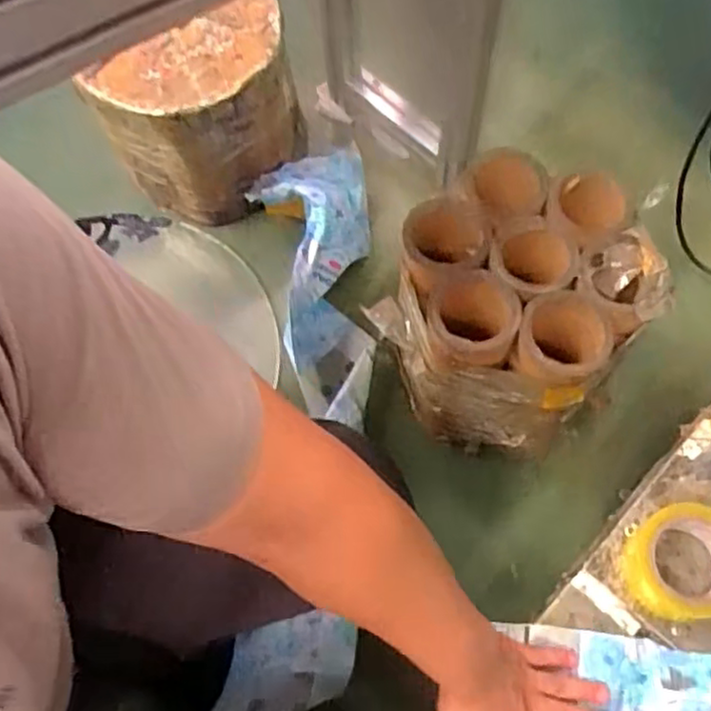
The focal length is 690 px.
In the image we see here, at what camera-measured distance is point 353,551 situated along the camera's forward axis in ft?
1.349

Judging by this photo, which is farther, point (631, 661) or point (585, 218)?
point (585, 218)

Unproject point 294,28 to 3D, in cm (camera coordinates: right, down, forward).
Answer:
(-8.4, -47.0, 106.1)

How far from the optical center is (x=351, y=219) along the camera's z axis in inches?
39.68

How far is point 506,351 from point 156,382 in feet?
1.476

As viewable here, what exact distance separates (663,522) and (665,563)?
0.183 ft

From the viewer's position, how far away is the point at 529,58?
123.6 centimetres

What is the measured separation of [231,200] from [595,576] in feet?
2.381

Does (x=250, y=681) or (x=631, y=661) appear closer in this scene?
(x=631, y=661)

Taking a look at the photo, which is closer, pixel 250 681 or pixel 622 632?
pixel 622 632

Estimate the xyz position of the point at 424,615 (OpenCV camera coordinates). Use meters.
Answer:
(0.049, 0.187, 0.481)

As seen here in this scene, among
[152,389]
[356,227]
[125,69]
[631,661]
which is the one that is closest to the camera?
[152,389]

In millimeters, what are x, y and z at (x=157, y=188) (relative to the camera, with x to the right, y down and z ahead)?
(-288, -241, 1075)

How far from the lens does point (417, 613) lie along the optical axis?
0.476 metres

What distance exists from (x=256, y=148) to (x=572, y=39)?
638 mm

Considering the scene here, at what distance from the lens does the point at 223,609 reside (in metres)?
0.621

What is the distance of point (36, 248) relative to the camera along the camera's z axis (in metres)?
0.277

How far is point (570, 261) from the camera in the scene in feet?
2.364

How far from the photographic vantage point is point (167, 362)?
0.328 m

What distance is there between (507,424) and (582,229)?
238mm

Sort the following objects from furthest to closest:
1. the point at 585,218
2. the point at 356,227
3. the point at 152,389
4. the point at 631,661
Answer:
the point at 356,227
the point at 585,218
the point at 631,661
the point at 152,389

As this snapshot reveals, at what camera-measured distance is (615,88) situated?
49.49 inches

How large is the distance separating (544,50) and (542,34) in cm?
2.8
